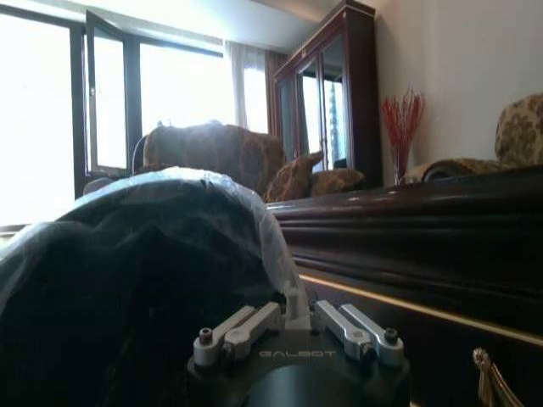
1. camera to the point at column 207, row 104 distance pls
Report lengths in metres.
about 3.82 m
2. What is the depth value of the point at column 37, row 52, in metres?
about 2.98 m
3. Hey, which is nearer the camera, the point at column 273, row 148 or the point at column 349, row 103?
the point at column 273, row 148
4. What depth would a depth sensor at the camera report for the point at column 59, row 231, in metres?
about 0.20 m
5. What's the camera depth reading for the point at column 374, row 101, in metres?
about 2.76 m
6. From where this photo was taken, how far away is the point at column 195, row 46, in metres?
about 3.74 m
